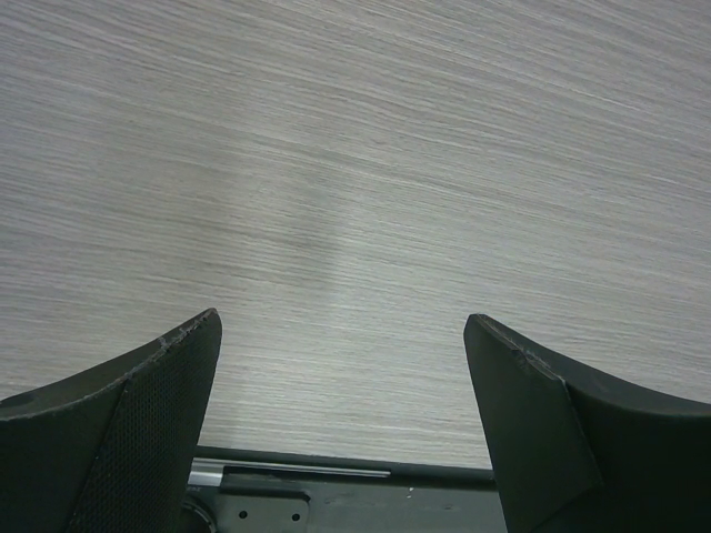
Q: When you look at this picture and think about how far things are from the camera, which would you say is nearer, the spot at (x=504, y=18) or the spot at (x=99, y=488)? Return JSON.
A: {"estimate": "spot at (x=99, y=488)"}
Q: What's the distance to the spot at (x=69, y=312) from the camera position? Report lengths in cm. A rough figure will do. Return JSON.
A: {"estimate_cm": 29}
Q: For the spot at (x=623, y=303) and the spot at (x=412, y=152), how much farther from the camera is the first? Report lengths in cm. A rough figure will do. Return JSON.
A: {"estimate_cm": 6}
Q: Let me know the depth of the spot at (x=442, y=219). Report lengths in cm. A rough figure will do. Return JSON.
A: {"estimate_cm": 34}
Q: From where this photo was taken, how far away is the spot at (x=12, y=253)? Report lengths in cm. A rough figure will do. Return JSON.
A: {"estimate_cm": 28}
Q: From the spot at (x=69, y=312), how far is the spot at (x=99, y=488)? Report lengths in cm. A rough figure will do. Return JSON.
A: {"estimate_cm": 26}
